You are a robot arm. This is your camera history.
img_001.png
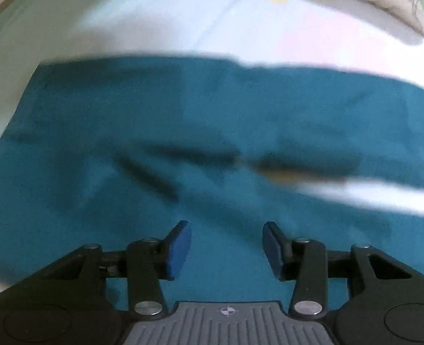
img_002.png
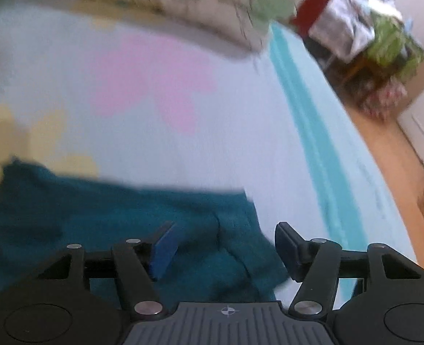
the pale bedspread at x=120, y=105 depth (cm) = 39.1
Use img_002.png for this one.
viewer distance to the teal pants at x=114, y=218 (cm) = 27.1
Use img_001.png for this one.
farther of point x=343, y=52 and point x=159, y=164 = point x=343, y=52
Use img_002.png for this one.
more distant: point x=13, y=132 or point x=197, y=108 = point x=197, y=108
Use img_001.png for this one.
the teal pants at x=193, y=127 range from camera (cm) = 28.2
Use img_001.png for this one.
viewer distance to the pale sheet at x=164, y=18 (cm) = 40.7
